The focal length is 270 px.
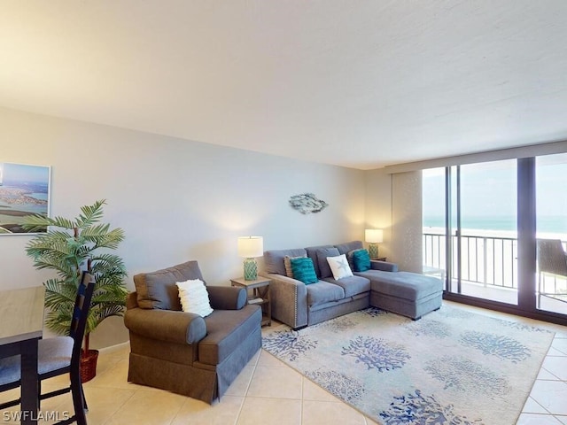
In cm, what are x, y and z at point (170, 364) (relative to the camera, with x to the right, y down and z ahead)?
(-90, 121, 213)

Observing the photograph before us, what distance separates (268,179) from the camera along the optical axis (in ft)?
13.6

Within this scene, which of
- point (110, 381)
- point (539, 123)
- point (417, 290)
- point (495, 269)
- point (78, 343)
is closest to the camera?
point (78, 343)

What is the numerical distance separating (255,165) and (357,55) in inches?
100

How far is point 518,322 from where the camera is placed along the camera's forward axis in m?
3.54

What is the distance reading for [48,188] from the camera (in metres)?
2.50

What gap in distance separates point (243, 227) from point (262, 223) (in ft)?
1.13

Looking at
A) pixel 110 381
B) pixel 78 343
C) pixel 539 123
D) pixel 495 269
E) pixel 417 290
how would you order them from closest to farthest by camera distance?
pixel 78 343
pixel 110 381
pixel 539 123
pixel 417 290
pixel 495 269

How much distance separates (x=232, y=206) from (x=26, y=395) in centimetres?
266

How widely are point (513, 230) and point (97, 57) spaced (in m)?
5.27

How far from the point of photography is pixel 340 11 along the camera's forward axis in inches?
50.2

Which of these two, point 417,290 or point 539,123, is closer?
point 539,123

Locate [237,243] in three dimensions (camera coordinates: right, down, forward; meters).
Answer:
(-0.62, 0.42, 3.63)

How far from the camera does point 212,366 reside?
6.59 ft

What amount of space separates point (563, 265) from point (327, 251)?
2.97 meters

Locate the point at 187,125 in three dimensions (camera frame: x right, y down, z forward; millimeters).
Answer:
(-1024, -930, 2846)

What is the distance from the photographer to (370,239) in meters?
5.14

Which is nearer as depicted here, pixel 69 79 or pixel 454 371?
pixel 69 79

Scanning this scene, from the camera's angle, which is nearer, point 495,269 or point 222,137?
point 222,137

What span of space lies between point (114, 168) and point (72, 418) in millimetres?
2175

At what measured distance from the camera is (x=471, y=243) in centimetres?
470

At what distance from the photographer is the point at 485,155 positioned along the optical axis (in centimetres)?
394

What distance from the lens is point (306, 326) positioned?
3.41 metres
